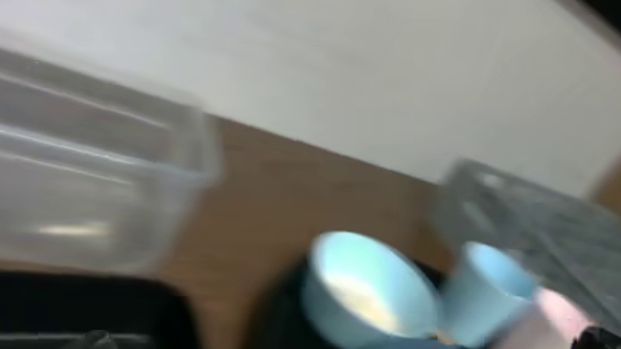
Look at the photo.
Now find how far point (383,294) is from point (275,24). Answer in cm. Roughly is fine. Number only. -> 36
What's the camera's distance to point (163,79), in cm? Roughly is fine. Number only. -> 60
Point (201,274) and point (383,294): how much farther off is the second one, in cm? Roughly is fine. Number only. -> 6
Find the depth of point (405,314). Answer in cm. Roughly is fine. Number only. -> 43
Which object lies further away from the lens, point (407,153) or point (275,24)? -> point (407,153)
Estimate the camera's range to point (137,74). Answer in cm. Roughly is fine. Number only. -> 59
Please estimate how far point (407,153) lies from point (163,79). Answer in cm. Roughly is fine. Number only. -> 41
